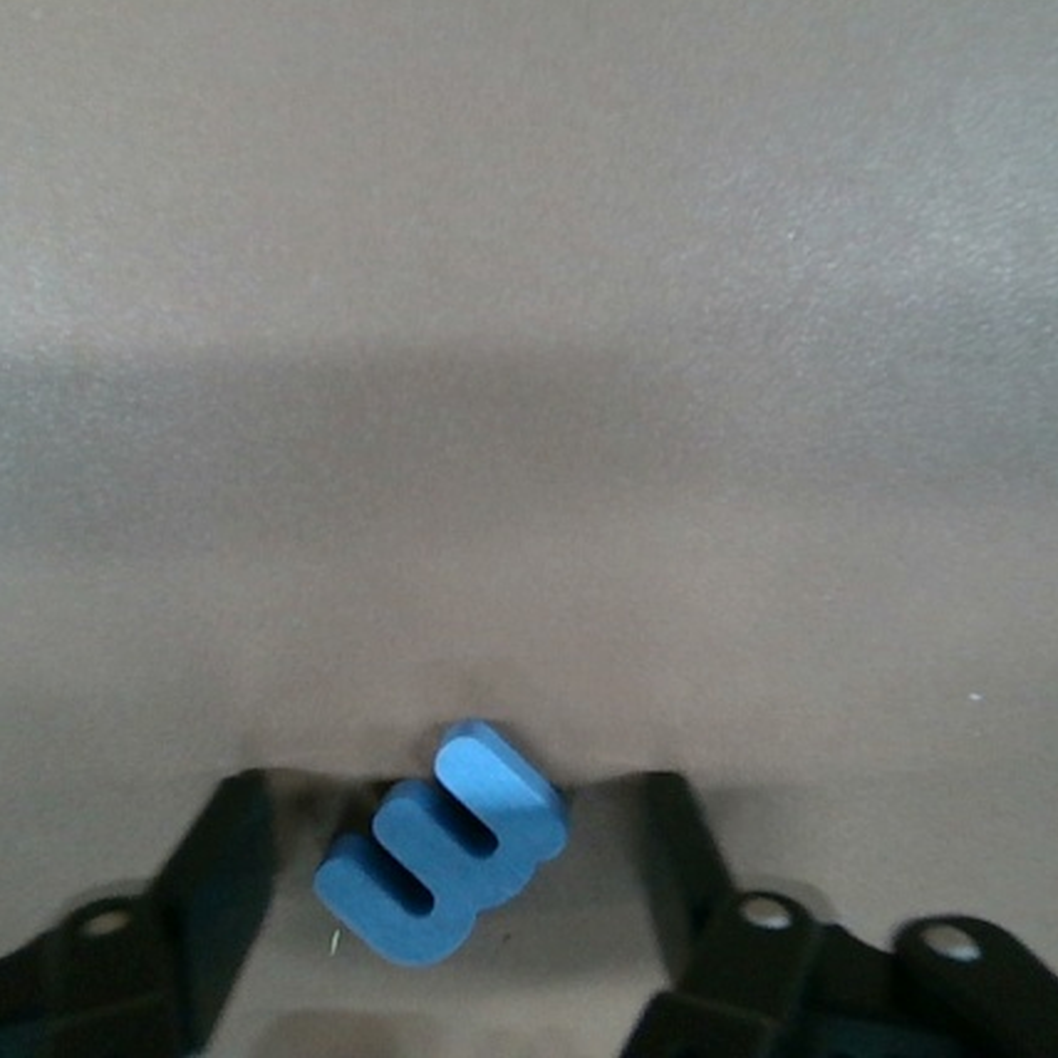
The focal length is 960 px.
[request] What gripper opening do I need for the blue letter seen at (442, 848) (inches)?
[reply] 1.0 inches, roughly.
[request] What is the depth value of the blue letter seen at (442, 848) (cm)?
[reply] Its depth is about 14.5 centimeters.
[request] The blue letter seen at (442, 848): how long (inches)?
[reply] 1.5 inches, roughly.
